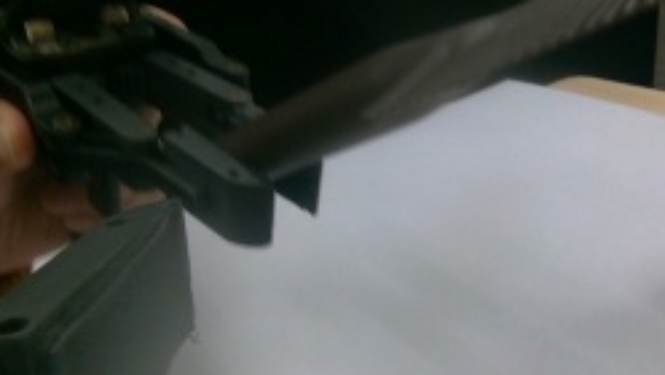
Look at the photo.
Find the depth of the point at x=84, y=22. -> Close to 0.221 m.
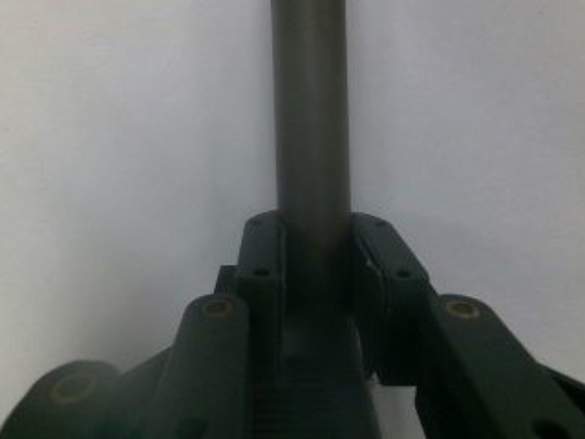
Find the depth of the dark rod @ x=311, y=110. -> Close to 0.082 m.
